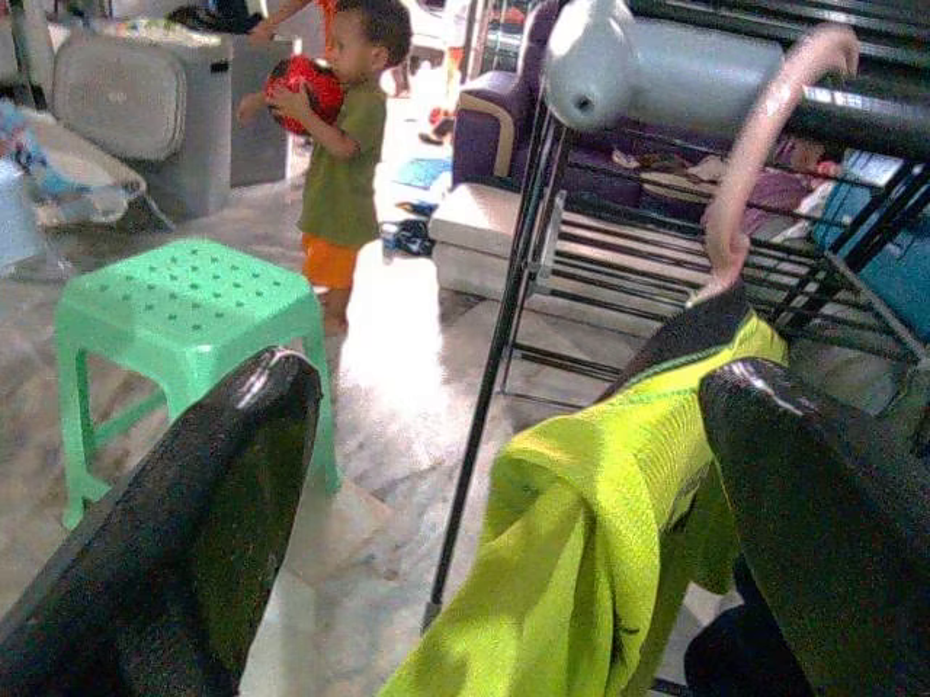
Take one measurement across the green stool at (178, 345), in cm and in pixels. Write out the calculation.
True size ≈ 37.4 cm
Endpoints: (61, 410), (301, 277)
Size in pixels = sqrt((301 - 61)^2 + (410 - 277)^2) = 274 px
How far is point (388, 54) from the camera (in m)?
1.197
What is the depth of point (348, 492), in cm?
103.7
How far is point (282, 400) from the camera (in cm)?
8.1
